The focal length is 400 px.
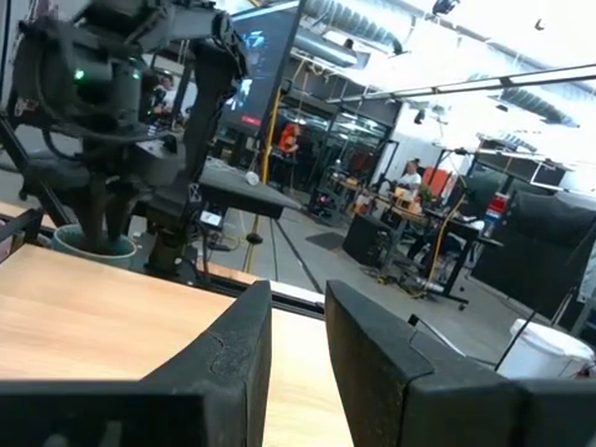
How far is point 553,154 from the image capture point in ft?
15.749

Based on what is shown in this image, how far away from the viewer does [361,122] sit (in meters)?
4.986

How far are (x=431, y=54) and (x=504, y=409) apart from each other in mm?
5100

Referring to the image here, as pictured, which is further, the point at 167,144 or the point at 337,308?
the point at 167,144

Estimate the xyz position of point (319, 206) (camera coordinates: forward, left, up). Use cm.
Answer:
(517.9, -26.6, 21.4)

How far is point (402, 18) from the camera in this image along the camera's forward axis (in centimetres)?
437.2

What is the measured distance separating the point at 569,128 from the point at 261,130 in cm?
479.9

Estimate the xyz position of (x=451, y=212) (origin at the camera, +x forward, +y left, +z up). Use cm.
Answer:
(425.9, -156.5, 10.8)

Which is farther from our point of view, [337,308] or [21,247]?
[21,247]

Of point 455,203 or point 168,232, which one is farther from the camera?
point 455,203

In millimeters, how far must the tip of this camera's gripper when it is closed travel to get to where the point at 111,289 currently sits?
272

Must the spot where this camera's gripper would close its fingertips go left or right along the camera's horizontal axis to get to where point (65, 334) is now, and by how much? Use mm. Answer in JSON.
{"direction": "left", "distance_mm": 154}

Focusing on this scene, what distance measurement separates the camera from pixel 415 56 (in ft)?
15.142

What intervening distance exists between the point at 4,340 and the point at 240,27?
1235mm

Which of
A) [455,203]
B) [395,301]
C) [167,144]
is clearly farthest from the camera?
[455,203]

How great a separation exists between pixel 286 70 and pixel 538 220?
460.5cm

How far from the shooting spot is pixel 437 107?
4870 mm

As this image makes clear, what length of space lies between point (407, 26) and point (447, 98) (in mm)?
971

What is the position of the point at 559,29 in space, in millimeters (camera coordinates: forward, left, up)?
(3810, -2351, 1756)

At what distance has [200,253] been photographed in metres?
0.870

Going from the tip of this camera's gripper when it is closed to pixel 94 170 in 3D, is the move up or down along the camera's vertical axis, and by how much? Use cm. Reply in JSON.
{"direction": "up", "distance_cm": 7.4}

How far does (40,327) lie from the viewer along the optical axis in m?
0.247

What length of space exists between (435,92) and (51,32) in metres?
4.872

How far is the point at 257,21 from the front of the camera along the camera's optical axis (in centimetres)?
116.2

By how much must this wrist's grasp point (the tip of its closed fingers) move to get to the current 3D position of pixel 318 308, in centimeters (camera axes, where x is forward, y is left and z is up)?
(70.6, -3.9, -15.3)

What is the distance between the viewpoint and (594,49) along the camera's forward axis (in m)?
3.716

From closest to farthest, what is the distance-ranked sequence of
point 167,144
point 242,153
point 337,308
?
1. point 337,308
2. point 167,144
3. point 242,153
